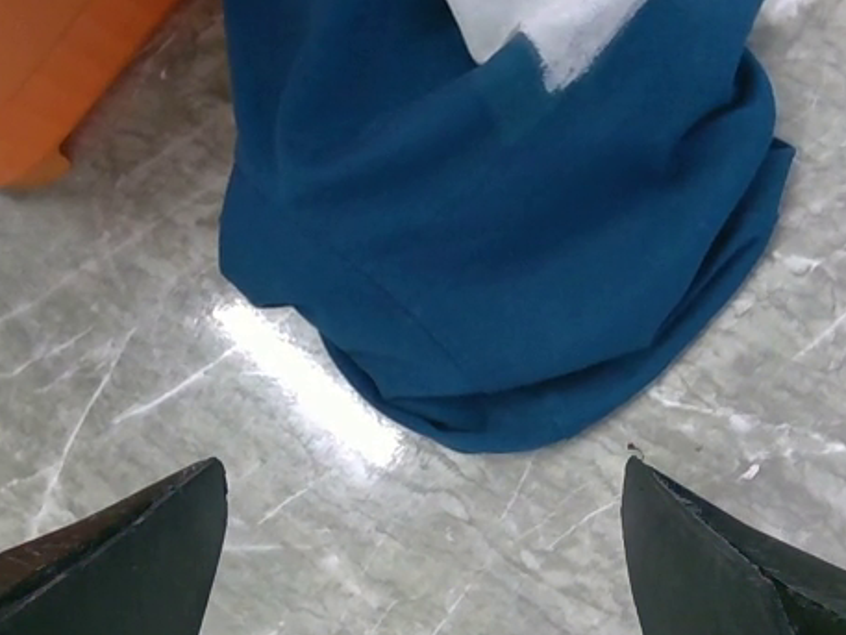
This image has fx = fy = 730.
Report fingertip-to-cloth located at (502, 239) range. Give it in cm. Approximately 13.6cm.
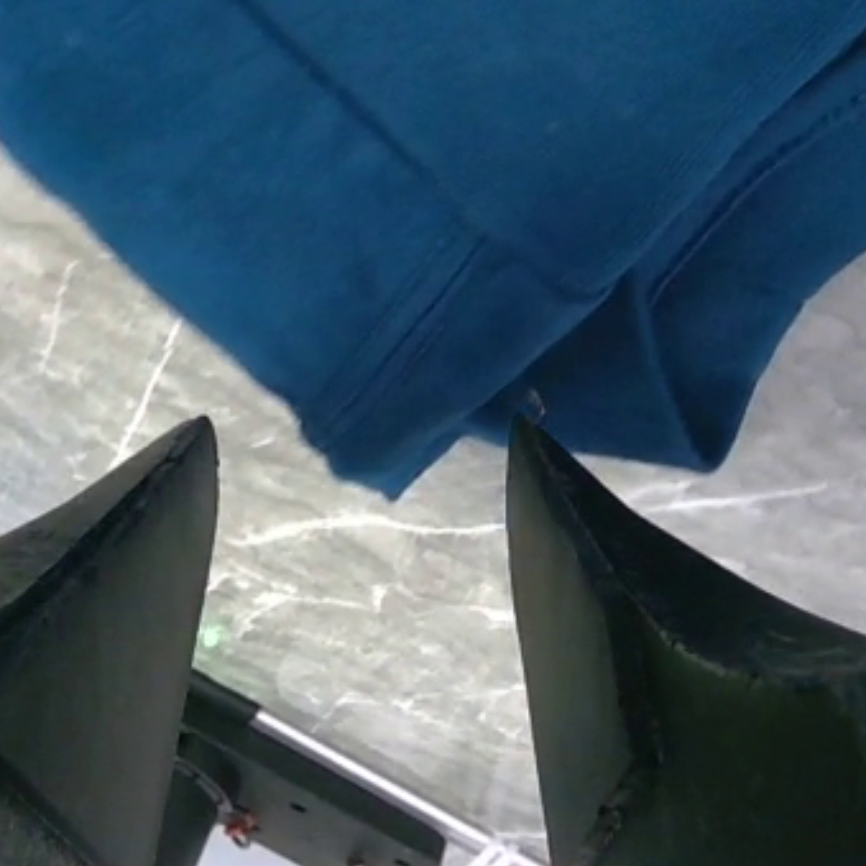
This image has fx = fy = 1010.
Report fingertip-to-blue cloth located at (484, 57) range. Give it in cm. Approximately 6.0cm.
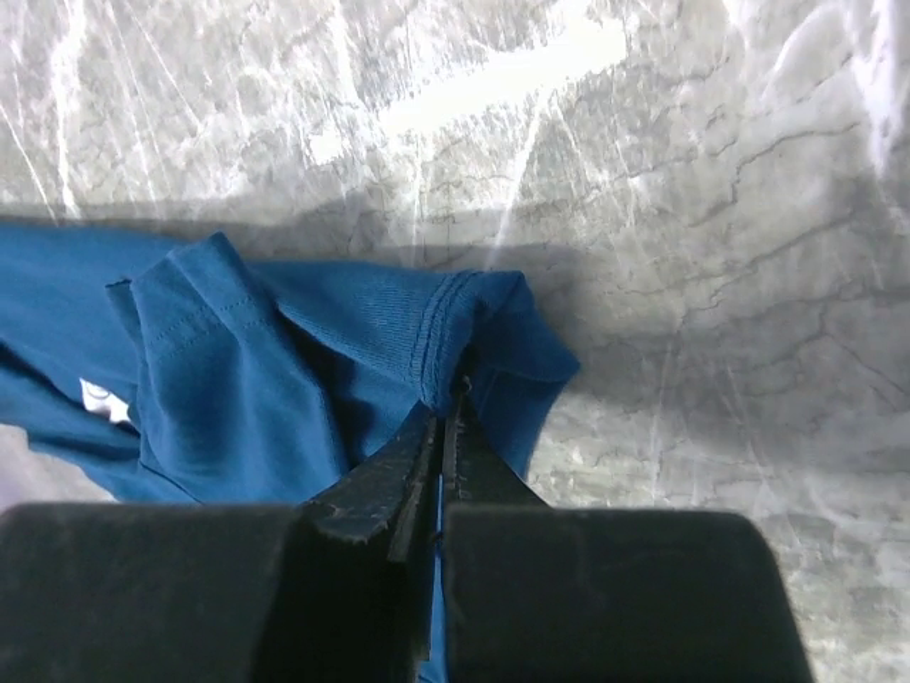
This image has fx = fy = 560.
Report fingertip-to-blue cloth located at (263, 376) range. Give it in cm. Approximately 7.3cm.
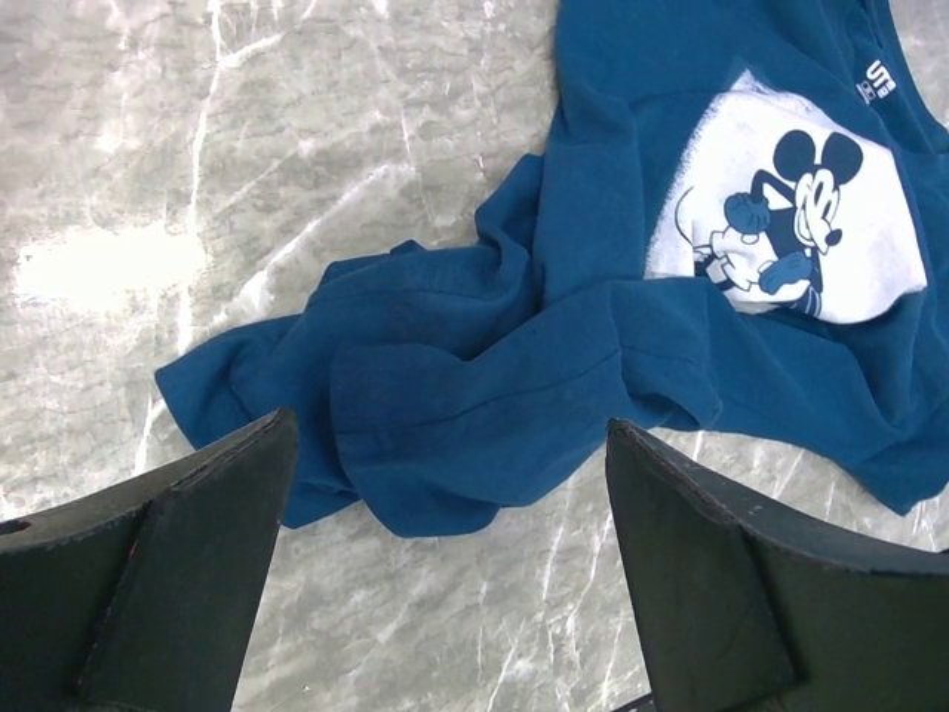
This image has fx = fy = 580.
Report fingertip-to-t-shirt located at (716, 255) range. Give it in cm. Approximately 21.7cm.
